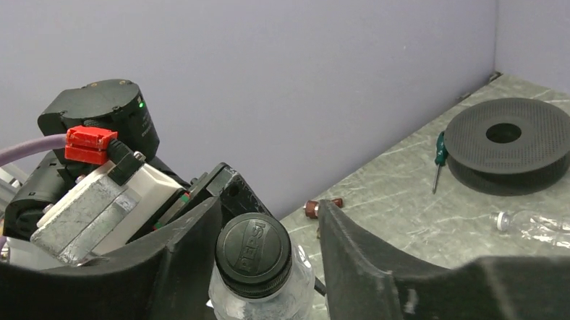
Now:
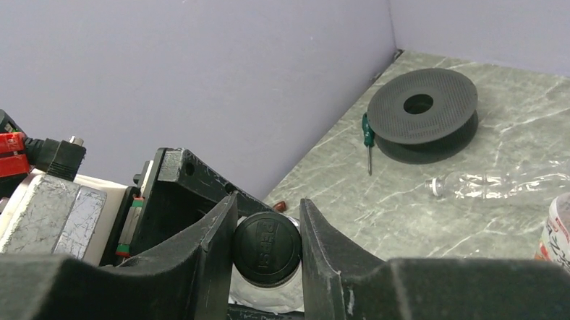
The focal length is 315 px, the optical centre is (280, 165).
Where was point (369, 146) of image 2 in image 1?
[440, 165]
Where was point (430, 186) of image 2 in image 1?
[495, 218]
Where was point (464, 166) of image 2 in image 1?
[540, 207]
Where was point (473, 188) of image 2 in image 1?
[544, 232]
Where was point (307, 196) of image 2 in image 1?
[364, 199]
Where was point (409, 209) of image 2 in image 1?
[466, 236]
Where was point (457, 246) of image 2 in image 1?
hidden
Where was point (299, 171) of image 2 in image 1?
[362, 174]
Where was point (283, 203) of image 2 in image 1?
[340, 200]
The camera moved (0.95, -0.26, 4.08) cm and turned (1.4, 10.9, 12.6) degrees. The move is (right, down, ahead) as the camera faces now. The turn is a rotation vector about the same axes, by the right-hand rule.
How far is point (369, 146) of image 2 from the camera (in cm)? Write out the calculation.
Match in image 1: (440, 165)
Lens distortion: small
Corrected for the turn = (440, 165) rotated by (-1.4, -10.9, -12.6) degrees = (368, 146)
Shift in x = 368 - 369 = -1 px, too small to triangulate
Estimated depth ~ 68.1 cm
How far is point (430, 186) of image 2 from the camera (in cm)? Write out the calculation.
Match in image 1: (495, 218)
Lens distortion: small
Corrected for the turn = (495, 218) rotated by (-1.4, -10.9, -12.6) degrees = (423, 183)
Shift in x = 423 - 430 = -7 px, too small to triangulate
Estimated depth ~ 56.1 cm
